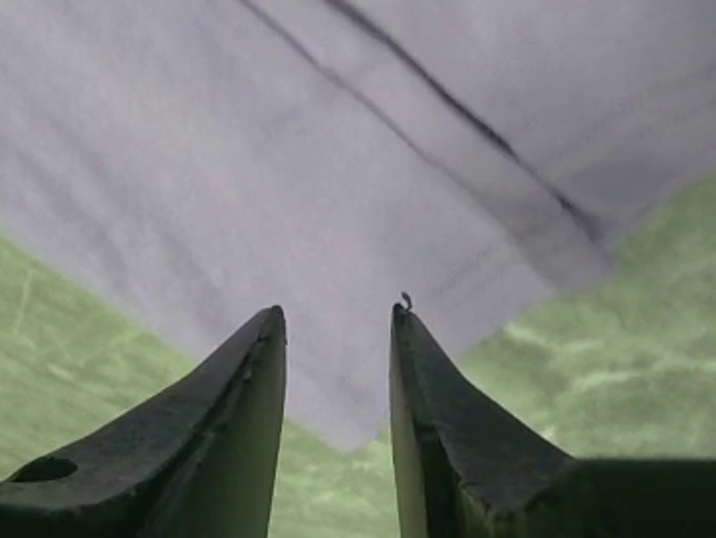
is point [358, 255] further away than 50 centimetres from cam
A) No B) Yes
A) No

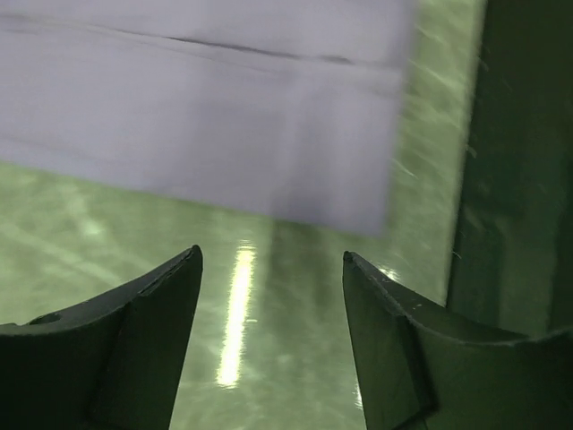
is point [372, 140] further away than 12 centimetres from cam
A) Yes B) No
A) Yes

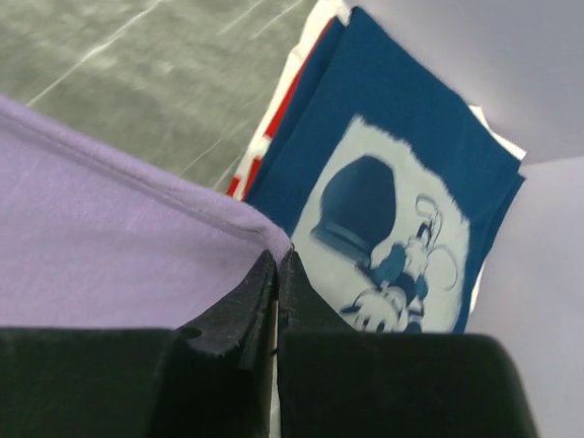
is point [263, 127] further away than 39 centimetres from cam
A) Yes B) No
B) No

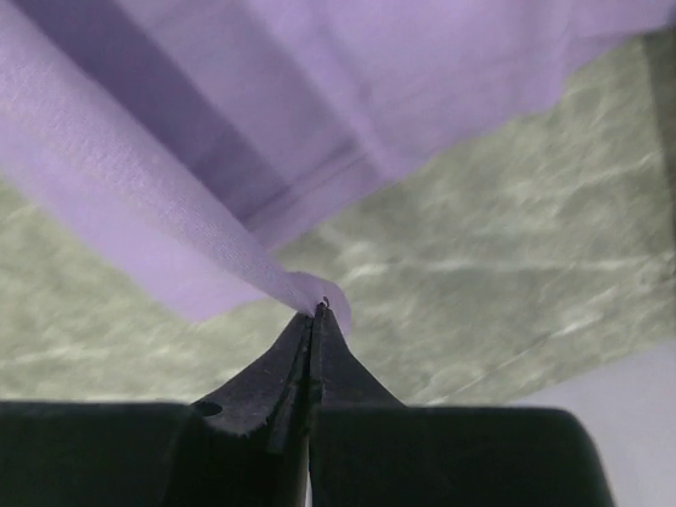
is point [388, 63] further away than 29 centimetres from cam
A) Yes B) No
B) No

